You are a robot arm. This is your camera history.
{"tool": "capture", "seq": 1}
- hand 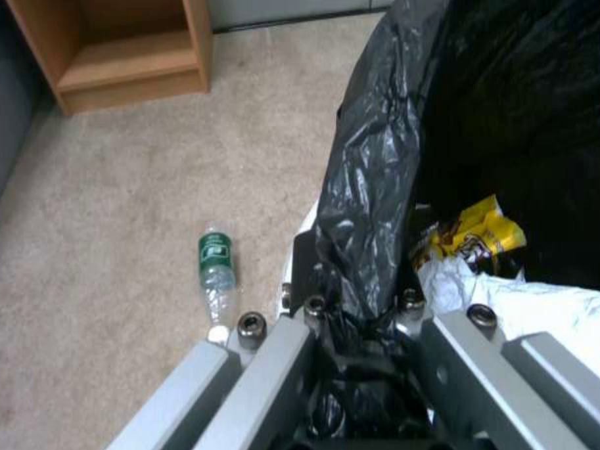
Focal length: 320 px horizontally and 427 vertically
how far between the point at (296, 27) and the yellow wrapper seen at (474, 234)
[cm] about 100.5cm
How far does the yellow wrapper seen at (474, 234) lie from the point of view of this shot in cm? about 22.8cm
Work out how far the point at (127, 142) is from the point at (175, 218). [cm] about 27.2cm
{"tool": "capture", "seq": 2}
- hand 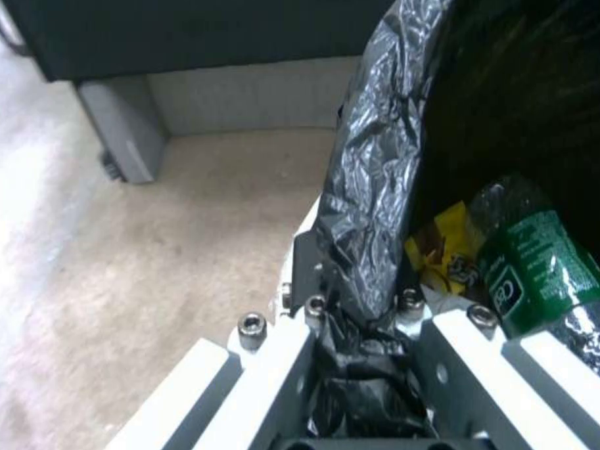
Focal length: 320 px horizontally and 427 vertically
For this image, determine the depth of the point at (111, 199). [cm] about 67.6cm
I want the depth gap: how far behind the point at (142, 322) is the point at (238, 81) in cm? about 15.9cm
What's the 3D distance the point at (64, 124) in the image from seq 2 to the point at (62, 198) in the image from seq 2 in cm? about 23.9cm
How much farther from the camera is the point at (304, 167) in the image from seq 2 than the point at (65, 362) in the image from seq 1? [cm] 19.2cm
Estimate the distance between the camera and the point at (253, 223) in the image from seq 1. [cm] about 60.8cm
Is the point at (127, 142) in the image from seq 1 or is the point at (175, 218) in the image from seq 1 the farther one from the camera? the point at (127, 142) in the image from seq 1
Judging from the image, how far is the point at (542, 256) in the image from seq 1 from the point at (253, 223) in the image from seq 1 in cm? about 45.9cm
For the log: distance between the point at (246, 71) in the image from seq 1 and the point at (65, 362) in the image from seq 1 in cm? about 69.5cm
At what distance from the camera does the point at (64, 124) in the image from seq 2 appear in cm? about 84.3cm
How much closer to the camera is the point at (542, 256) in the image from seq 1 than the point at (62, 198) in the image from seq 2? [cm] 46.6cm
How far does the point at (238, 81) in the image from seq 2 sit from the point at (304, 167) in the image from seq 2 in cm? about 19.3cm
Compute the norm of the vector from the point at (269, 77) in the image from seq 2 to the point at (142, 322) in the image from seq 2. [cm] about 42.3cm
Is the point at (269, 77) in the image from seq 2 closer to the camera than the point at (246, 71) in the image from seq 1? yes
